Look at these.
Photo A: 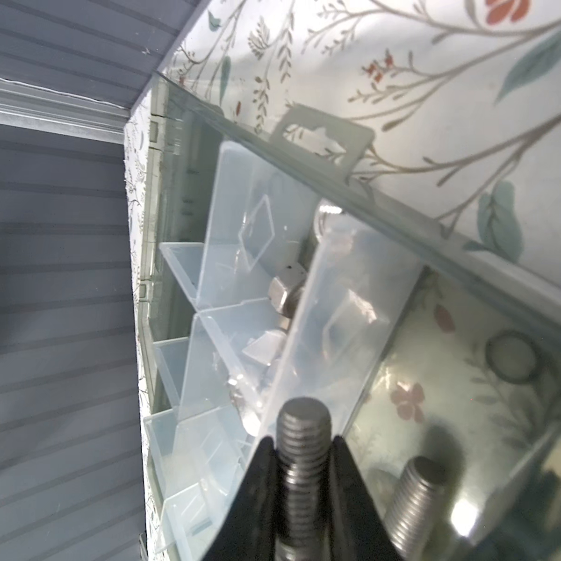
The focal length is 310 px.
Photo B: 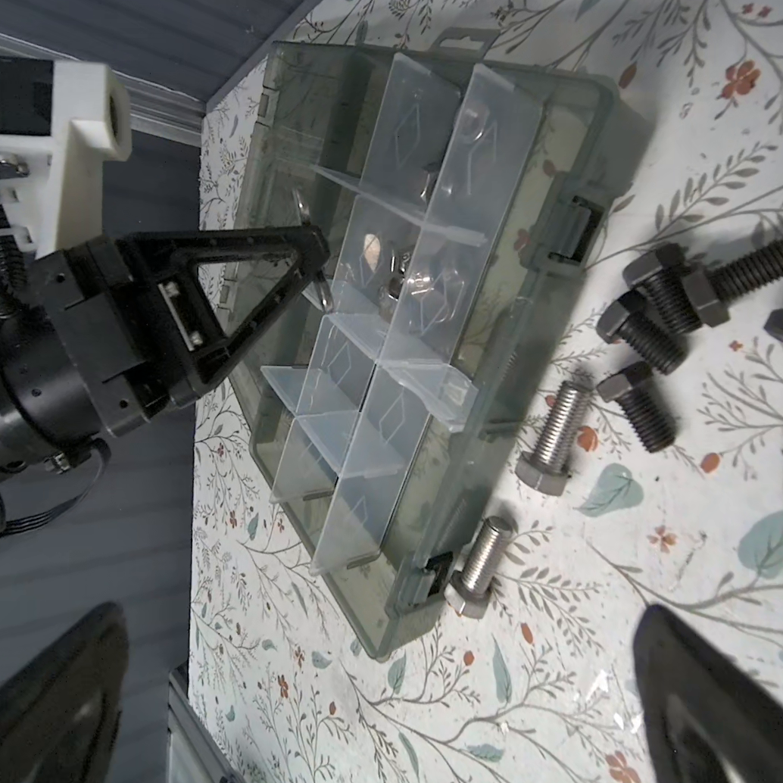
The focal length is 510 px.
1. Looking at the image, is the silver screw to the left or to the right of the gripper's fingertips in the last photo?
right
